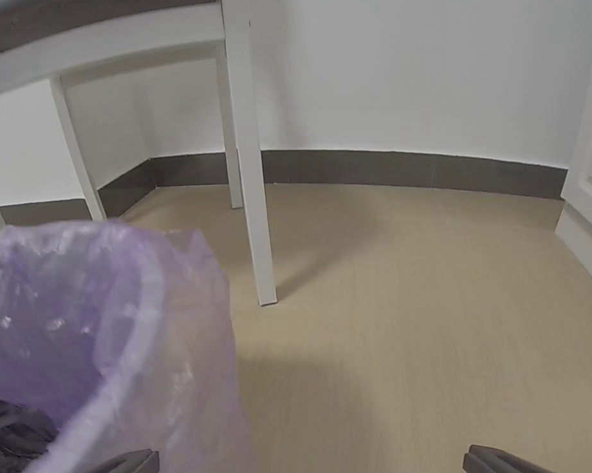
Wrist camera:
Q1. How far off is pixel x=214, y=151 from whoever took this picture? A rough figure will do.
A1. 90 cm.

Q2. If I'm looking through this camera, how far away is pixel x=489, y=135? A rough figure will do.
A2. 75 cm.

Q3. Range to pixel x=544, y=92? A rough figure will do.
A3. 67 cm.

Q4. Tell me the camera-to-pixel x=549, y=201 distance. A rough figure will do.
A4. 77 cm.

